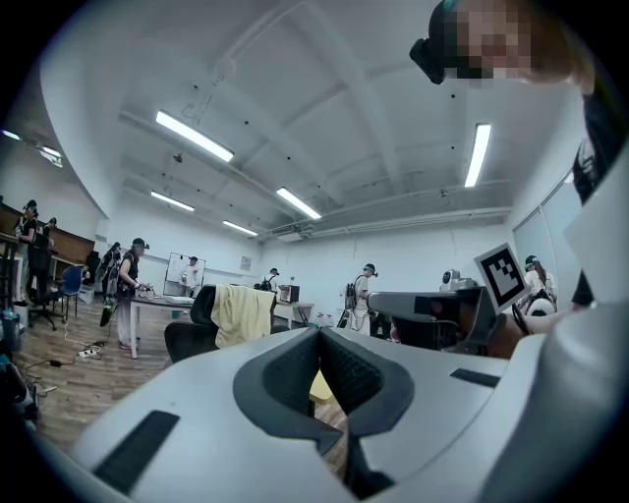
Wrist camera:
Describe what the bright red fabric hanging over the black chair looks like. The fabric hanging over the black chair is pale yellow, not bright red.
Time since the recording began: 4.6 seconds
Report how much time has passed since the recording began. 4.6 seconds have passed since the recording began.
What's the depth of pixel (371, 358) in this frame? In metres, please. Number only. 0.06
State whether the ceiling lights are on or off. On
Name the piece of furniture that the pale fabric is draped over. A black office chair
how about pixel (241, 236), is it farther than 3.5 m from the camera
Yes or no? yes
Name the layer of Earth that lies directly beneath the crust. The mantle
